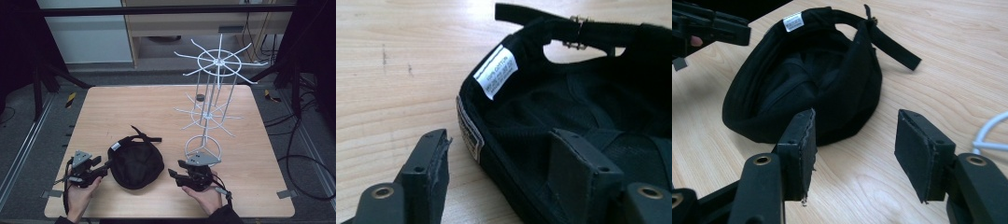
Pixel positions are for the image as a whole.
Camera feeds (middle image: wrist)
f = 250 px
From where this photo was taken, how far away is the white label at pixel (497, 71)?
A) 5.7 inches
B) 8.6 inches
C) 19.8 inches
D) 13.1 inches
A
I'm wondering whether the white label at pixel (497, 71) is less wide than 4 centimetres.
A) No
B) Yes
B
